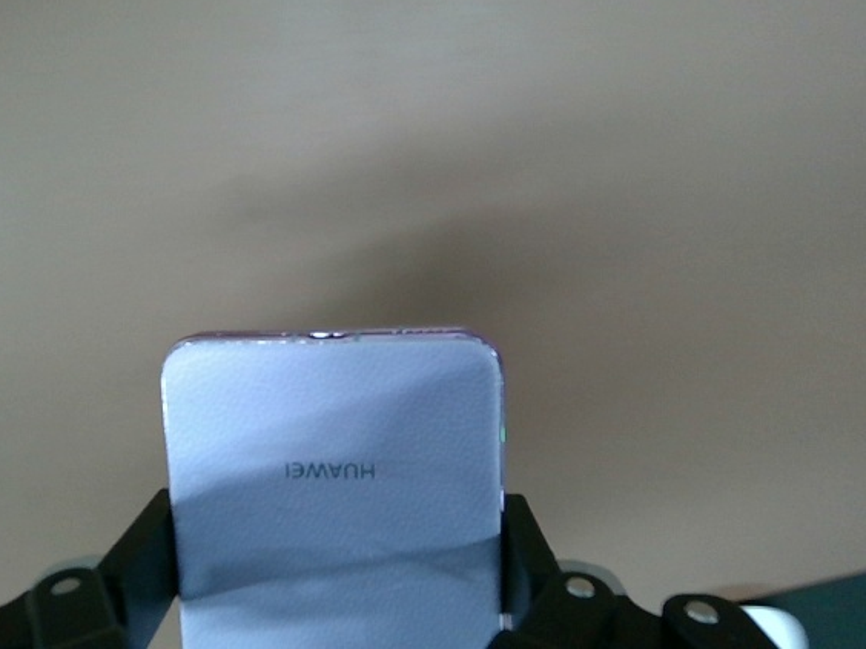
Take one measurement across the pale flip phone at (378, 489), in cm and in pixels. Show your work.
Actual size ≈ 7.4 cm
Opposite edges: (171, 489), (501, 489)
Size in pixels = 501 - 171 = 330 px
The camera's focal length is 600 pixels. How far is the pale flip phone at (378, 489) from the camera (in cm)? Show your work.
Depth = focal length × actual size / size in pixels = 600 × 7.4 / 330 = 13.5 cm
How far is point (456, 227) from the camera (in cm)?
35.5
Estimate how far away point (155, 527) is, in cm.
13.3
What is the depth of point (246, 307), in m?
0.376
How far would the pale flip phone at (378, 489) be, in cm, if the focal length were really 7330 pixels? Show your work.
Depth = focal length × actual size / size in pixels = 7330 × 7.4 / 330 = 164.4 cm
